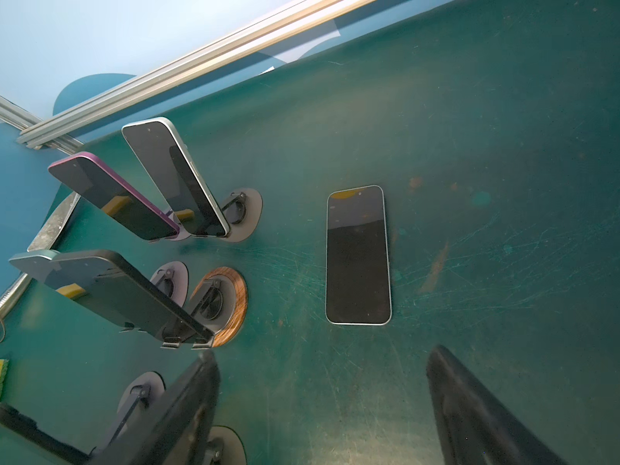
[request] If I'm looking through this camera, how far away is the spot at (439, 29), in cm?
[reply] 35.8
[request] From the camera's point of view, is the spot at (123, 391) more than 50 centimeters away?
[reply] no
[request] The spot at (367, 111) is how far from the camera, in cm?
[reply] 36.3
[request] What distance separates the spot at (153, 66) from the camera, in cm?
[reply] 50.8
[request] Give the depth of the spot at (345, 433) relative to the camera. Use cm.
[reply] 25.3
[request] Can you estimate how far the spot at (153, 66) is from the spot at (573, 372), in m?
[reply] 0.726
